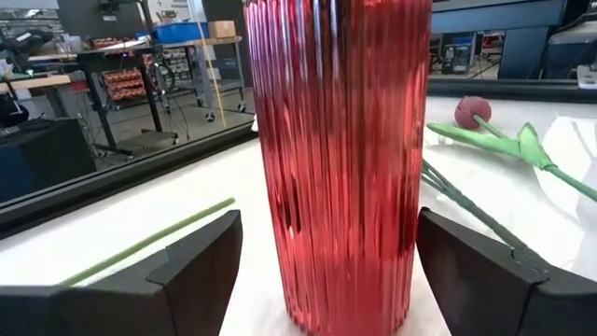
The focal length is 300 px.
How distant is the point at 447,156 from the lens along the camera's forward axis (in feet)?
0.82

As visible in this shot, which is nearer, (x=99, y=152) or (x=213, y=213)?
(x=213, y=213)

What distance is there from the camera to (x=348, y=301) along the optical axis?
3.98 inches

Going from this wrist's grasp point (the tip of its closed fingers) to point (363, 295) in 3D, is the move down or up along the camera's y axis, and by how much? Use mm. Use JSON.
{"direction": "down", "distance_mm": 22}

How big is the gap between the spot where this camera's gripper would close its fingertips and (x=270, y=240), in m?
0.07

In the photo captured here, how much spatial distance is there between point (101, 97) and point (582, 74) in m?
3.29

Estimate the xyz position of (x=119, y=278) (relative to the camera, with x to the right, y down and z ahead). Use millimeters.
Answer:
(-36, 22, 60)

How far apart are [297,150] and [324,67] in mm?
25

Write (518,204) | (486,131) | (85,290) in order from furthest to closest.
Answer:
(486,131)
(518,204)
(85,290)

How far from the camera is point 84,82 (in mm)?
2646

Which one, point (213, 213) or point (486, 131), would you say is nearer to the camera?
point (213, 213)

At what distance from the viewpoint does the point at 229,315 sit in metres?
0.12

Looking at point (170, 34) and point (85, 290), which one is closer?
point (85, 290)

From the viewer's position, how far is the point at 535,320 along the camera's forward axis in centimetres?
5.7

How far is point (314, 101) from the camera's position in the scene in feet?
0.27

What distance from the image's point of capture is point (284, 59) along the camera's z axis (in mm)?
82

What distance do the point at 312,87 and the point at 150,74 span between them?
11.886 ft

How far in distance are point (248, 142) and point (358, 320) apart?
254 mm

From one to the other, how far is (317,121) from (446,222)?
2.00 inches

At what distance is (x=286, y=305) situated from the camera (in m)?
0.12

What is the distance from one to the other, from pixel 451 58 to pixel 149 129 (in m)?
4.38

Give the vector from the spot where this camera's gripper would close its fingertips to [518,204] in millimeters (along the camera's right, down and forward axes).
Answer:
(118, 1, 67)

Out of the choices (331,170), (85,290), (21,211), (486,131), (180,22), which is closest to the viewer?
(85,290)

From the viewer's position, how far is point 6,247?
184mm

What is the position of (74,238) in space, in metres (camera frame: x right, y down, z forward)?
(-0.141, 0.042, 0.186)

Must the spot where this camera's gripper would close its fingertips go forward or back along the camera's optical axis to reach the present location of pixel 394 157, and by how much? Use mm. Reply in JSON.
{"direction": "back", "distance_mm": 23}

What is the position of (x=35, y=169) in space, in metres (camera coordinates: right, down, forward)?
(-1.397, -0.008, 1.573)
